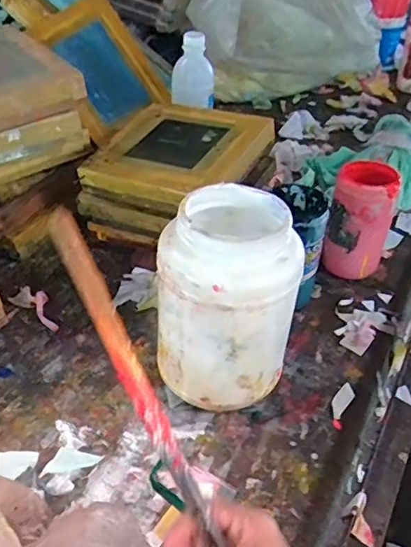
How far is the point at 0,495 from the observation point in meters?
0.51

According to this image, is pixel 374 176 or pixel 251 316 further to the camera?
pixel 374 176

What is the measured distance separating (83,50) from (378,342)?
720mm

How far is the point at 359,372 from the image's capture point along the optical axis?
2.461 ft

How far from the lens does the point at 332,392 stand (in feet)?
2.37

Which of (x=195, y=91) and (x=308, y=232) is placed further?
(x=195, y=91)

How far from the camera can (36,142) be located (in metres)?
0.81

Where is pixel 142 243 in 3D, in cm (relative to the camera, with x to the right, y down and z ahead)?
(-9.9, -4.4, 86.9)

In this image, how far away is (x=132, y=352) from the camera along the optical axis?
39.2 cm

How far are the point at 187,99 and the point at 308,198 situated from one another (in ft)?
1.26

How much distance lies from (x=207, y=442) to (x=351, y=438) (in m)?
0.18

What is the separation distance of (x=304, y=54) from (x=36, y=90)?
64.0 centimetres

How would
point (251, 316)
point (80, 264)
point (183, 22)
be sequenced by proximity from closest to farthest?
point (80, 264) → point (251, 316) → point (183, 22)

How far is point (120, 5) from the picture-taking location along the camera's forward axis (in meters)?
1.40

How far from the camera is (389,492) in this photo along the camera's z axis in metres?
0.60

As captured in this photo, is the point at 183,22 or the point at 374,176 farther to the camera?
the point at 183,22

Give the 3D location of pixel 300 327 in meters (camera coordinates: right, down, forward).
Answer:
(0.140, 0.082, 0.808)

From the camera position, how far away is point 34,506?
538mm

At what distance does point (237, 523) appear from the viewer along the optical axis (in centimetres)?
39.8

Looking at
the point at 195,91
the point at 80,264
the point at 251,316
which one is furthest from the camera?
the point at 195,91

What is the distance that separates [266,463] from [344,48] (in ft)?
2.93

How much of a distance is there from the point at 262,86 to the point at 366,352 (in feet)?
2.62

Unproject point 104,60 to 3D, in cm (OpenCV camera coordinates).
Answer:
(-18.7, -38.7, 106.1)
